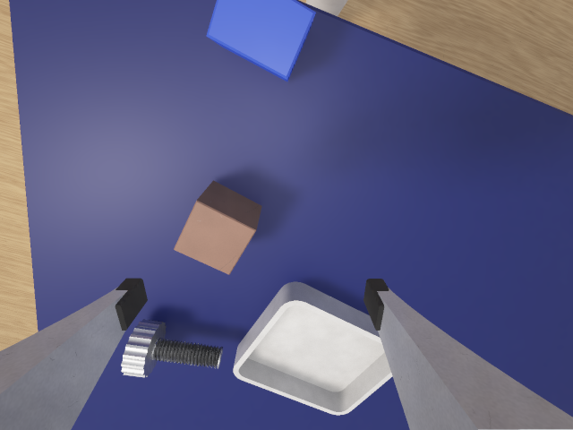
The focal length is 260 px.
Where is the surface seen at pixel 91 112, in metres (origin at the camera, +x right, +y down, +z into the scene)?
(-0.138, -0.072, 0.187)

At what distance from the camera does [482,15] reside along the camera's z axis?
0.840 metres

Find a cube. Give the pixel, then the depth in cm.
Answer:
(219,227), 17.7 cm

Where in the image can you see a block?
[262, 31]

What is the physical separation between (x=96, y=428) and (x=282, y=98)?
0.477 m

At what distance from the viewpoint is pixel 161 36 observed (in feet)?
0.551

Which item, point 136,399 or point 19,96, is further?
point 136,399

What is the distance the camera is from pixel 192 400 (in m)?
0.328

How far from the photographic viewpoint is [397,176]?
206 mm

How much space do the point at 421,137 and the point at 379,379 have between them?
0.240 metres

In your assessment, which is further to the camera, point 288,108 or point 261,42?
point 288,108

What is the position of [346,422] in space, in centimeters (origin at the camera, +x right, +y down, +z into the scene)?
(7.9, 27.0, 34.5)

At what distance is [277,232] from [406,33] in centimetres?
96.3

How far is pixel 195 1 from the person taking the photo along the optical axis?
16.0cm

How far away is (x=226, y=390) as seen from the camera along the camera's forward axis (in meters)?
0.319

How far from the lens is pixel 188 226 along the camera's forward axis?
0.176m

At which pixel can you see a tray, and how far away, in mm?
(313, 351), 285 mm

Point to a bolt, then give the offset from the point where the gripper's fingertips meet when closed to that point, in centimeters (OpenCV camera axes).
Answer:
(156,348), offset (-10.9, 9.4, 13.7)

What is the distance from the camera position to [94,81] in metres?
0.179

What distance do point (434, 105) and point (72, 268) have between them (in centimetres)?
33.1

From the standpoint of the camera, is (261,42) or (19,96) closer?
(261,42)
